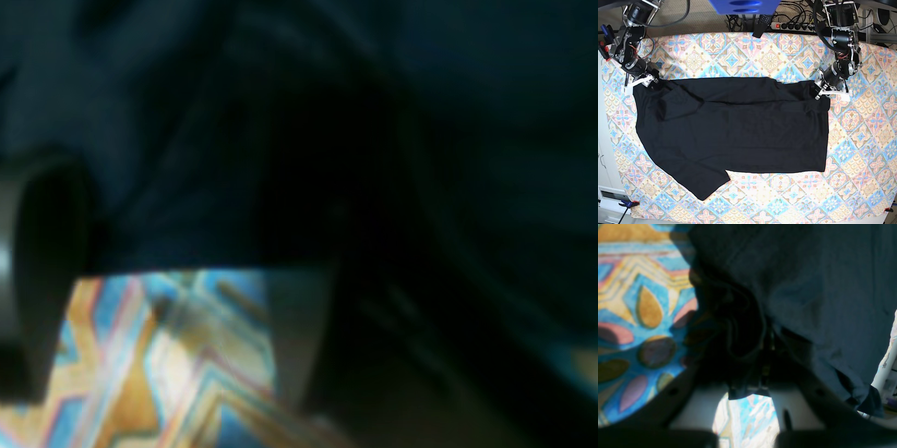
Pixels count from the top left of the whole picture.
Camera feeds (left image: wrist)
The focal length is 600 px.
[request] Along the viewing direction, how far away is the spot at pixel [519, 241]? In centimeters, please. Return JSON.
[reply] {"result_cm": 9.8}
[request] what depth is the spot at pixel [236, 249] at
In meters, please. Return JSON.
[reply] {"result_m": 0.110}
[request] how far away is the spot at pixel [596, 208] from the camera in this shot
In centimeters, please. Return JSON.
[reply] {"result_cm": 9.6}
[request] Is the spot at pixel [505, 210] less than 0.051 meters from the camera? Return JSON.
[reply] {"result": false}
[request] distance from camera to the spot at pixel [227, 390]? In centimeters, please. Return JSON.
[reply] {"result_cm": 12.7}
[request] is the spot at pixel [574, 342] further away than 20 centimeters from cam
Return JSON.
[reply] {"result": false}
